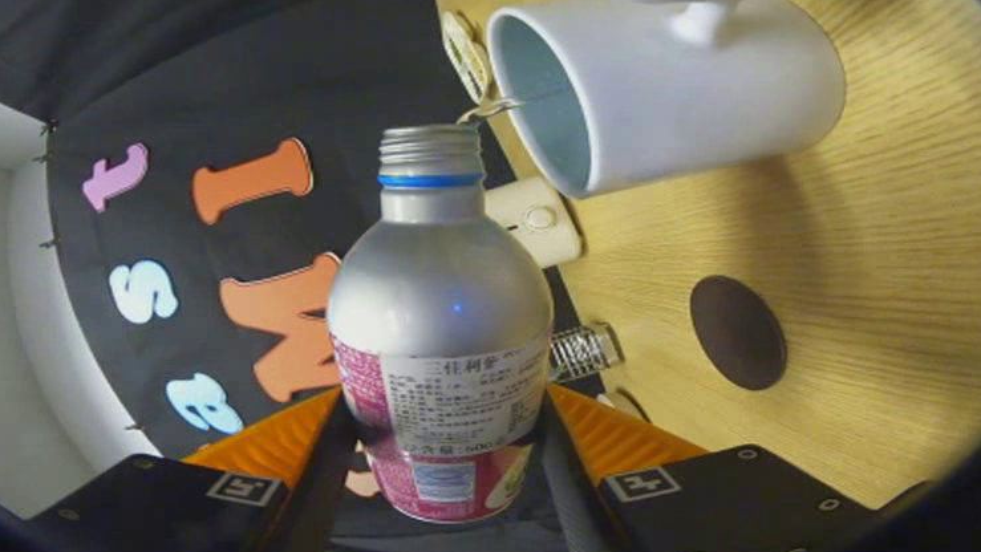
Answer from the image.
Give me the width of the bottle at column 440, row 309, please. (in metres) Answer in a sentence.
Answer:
I'd estimate 0.056 m.
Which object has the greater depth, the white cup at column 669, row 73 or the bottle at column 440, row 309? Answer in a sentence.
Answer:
The bottle is further away.
